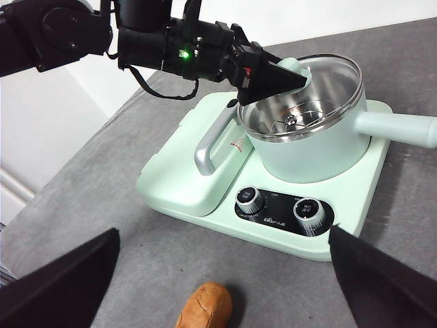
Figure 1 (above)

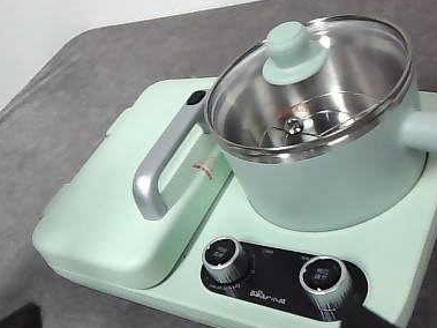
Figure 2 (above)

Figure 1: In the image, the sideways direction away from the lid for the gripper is left.
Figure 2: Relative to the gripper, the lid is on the right.
